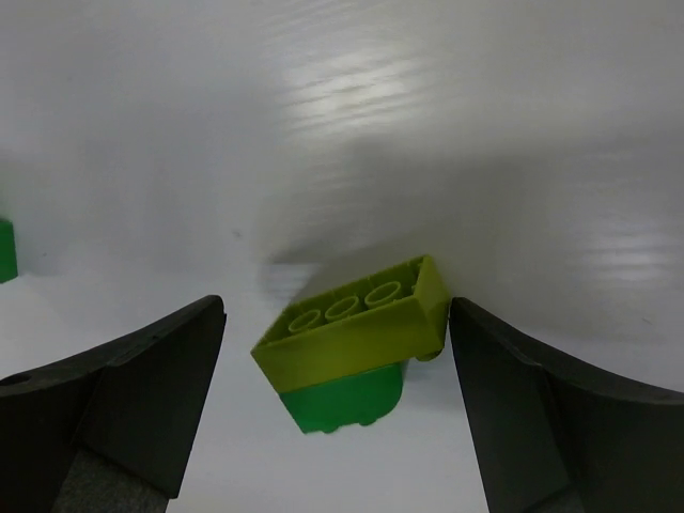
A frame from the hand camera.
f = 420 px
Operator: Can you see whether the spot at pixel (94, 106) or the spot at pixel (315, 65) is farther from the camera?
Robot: the spot at pixel (94, 106)
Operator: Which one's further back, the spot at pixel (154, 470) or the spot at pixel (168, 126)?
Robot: the spot at pixel (168, 126)
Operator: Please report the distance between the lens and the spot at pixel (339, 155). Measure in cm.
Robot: 14.2 cm
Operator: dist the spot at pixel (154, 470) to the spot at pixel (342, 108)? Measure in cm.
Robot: 11.5 cm
